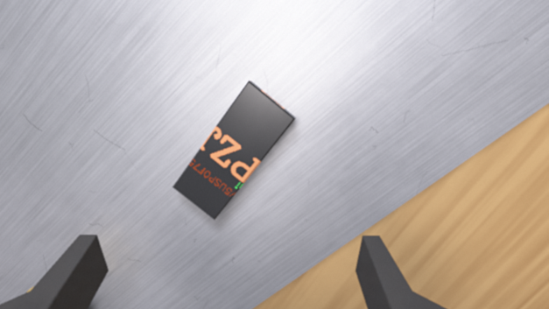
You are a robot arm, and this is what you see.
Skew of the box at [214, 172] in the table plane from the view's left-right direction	52°
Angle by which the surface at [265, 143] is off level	0°
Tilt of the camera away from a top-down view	12°
